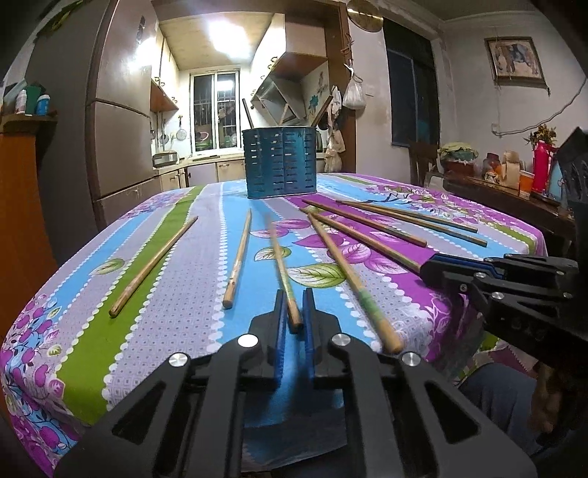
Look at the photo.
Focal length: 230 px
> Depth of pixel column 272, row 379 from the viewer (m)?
It's about 0.067 m away.
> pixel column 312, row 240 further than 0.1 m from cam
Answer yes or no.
Yes
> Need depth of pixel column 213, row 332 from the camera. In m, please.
It's 0.111 m away.
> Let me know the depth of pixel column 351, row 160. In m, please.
Roughly 1.488 m from the viewpoint.
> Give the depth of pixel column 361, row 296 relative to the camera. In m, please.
Approximately 0.133 m.
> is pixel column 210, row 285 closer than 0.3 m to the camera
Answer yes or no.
Yes
